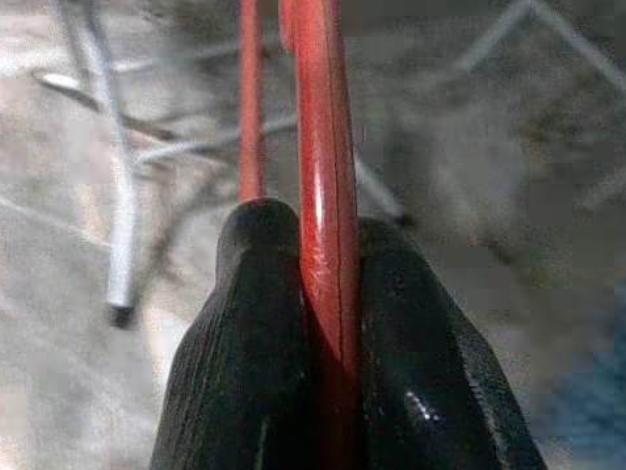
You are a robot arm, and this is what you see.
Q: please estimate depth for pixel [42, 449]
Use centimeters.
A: 70.3 centimeters
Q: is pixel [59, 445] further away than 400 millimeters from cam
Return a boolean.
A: true
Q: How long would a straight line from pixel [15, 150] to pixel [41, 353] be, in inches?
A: 15.9 inches
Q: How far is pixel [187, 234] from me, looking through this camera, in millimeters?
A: 888 millimeters
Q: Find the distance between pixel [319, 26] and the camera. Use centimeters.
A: 8.1 centimeters
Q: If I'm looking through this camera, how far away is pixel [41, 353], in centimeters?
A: 76.6 centimeters
